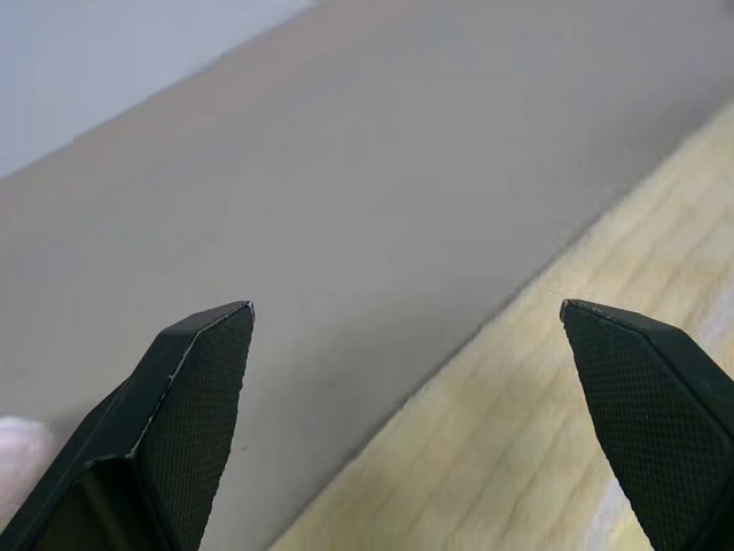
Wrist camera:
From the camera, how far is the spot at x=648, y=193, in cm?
21.5 cm.
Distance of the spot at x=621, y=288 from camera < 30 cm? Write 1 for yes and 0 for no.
1
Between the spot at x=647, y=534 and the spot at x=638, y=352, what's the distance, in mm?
29 mm.
